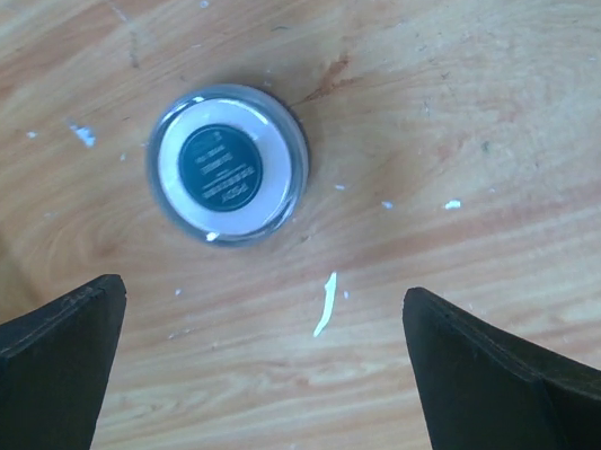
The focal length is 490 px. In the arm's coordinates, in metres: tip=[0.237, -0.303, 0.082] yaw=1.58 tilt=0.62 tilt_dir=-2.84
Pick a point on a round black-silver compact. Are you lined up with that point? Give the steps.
Round black-silver compact: pixel (229, 164)
Where the gripper would land, going straight down: (298, 231)
Offset right in the image ≈ -0.024 m
Offset up in the image ≈ 0.032 m
Image right, in the arm's axes = (cos(yaw), sin(yaw)) = (cos(1.58), sin(1.58)) = (-0.009, 1.000)
Image up, in the arm's axes = (-sin(yaw), cos(yaw)) = (-1.000, -0.009)
Move = offset right × image right + offset up × image up = -0.024 × (-0.009, 1.000) + 0.032 × (-1.000, -0.009) = (-0.032, -0.024) m
Target = tip + move = (0.237, -0.303) + (-0.032, -0.024) = (0.205, -0.327) m
Length of the move = √((-0.032)² + (-0.024)²) = 0.040 m
Lined up (within 0.02 m)? 0.040 ≥ 0.02, so no
